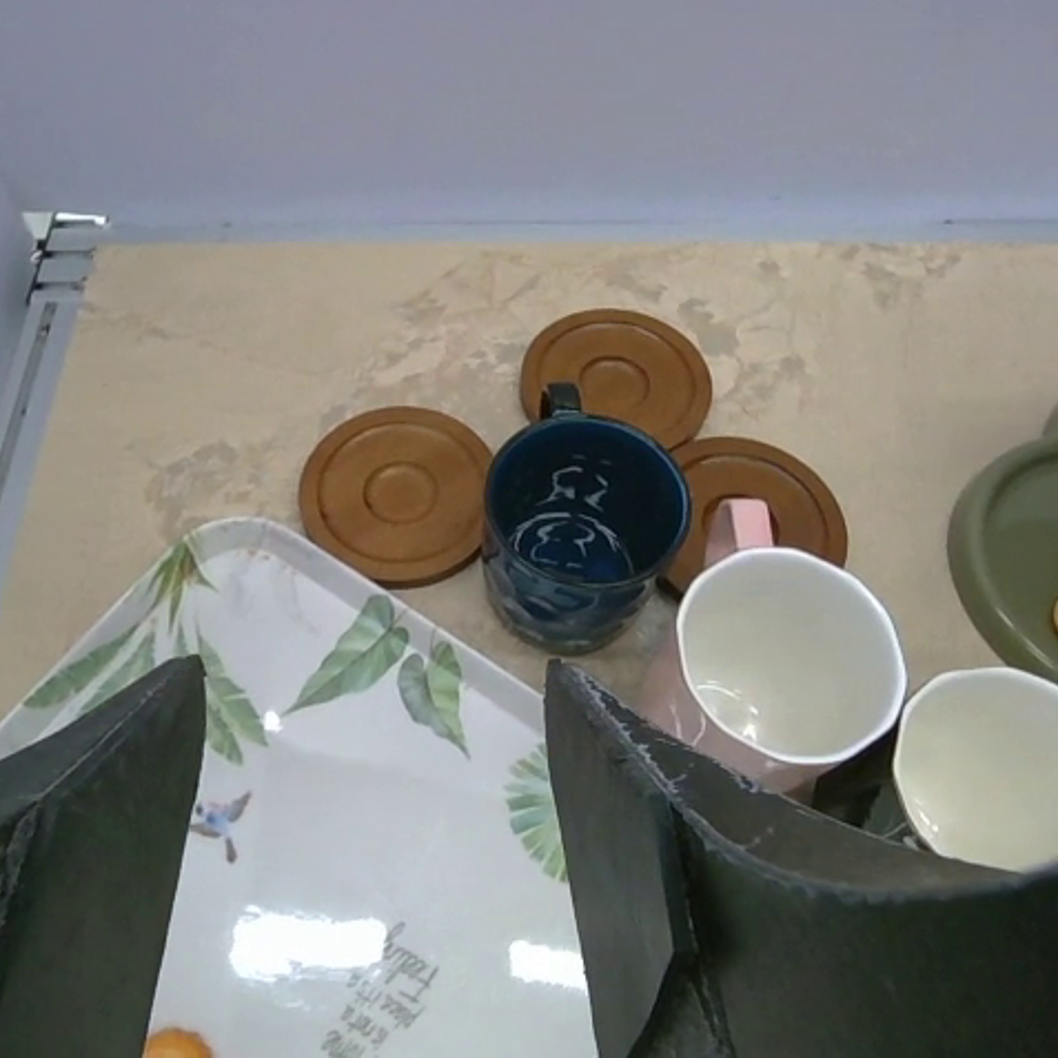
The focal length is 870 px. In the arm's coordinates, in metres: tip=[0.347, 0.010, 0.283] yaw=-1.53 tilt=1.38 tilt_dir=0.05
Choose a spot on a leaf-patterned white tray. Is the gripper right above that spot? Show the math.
Leaf-patterned white tray: pixel (373, 903)
Where the gripper would land: (420, 899)
Offset right in the image: about -0.019 m
Offset up in the image: about -0.002 m
Image right, in the arm's axes = (cos(yaw), sin(yaw)) = (cos(-1.53), sin(-1.53)) = (0.041, -0.999)
Image up, in the arm's axes = (-sin(yaw), cos(yaw)) = (0.999, 0.041)
Move = offset right * image right + offset up * image up = -0.019 * (0.041, -0.999) + (-0.002) * (0.999, 0.041) = (-0.003, 0.019) m
New position = tip + move = (0.347, 0.010) + (-0.003, 0.019) = (0.344, 0.029) m
Distance to move = sqrt((-0.003)^2 + 0.019^2) = 0.019 m
Lined up (within 0.02 m)? 0.019 < 0.02, so yes
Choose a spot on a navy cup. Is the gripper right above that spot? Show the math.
Navy cup: pixel (586, 493)
Where the gripper would land: (420, 899)
Offset right in the image: about 0.082 m
Offset up in the image: about 0.178 m
Image right, in the arm's axes = (cos(yaw), sin(yaw)) = (cos(-1.53), sin(-1.53)) = (0.041, -0.999)
Image up, in the arm's axes = (-sin(yaw), cos(yaw)) = (0.999, 0.041)
Move = offset right * image right + offset up * image up = 0.082 * (0.041, -0.999) + 0.178 * (0.999, 0.041) = (0.181, -0.075) m
New position = tip + move = (0.347, 0.010) + (0.181, -0.075) = (0.528, -0.065) m
Distance to move = sqrt(0.181^2 + (-0.075)^2) = 0.196 m
Lined up (within 0.02 m)? 0.196 >= 0.02, so no
